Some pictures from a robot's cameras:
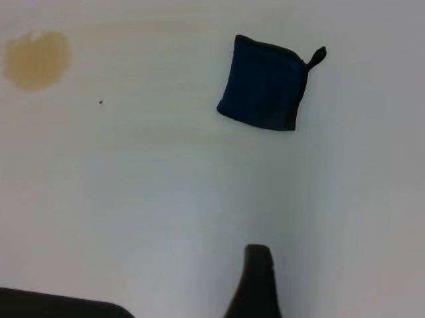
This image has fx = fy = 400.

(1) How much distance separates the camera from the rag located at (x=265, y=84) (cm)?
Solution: The estimated depth of the rag located at (x=265, y=84) from the camera is 55 cm.
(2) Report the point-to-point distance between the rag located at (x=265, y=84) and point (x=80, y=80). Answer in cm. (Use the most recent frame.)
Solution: Taking depth into account, the rag located at (x=265, y=84) and point (x=80, y=80) are 25 cm apart.
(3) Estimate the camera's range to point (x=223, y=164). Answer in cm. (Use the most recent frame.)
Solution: Point (x=223, y=164) sits 52 cm from the camera.
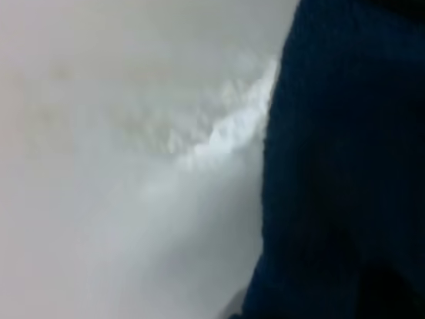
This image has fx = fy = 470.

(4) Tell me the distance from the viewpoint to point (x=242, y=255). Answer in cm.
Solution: The distance from the camera to point (x=242, y=255) comes out to 14 cm.
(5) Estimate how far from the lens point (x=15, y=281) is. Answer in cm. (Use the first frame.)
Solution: The picture puts point (x=15, y=281) at a depth of 48 cm.
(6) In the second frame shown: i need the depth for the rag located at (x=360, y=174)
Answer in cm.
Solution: Relative to the camera, the rag located at (x=360, y=174) sits at a depth of 12 cm.
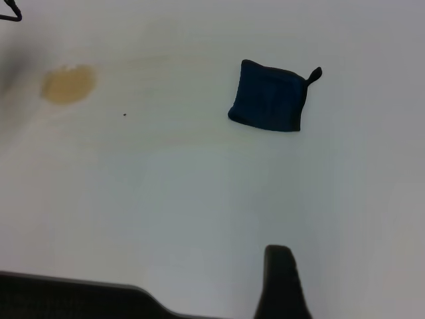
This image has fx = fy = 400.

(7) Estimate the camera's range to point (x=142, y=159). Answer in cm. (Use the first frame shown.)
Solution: Point (x=142, y=159) lies at roughly 52 cm from the camera.
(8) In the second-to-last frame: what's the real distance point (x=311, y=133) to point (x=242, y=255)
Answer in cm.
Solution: The actual distance between point (x=311, y=133) and point (x=242, y=255) is close to 4 cm.
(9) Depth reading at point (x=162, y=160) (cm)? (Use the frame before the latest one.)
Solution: From the lens, point (x=162, y=160) is about 13 cm away.
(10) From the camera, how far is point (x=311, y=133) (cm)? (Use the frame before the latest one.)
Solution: The distance from the camera to point (x=311, y=133) comes out to 12 cm.
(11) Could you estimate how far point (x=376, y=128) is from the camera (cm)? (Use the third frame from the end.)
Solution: By my estimate, point (x=376, y=128) is 54 cm from the camera.
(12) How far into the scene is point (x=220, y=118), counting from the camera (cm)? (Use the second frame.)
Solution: The camera sees point (x=220, y=118) at a depth of 13 cm.
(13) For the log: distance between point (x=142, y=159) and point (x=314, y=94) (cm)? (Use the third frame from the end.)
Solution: Between point (x=142, y=159) and point (x=314, y=94), the distance is 25 cm.
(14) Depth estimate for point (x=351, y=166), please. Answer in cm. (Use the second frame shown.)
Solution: The estimated depth of point (x=351, y=166) from the camera is 12 cm.
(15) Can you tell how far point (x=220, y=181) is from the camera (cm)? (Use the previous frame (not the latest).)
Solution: Relative to the camera, point (x=220, y=181) sits at a depth of 13 cm.
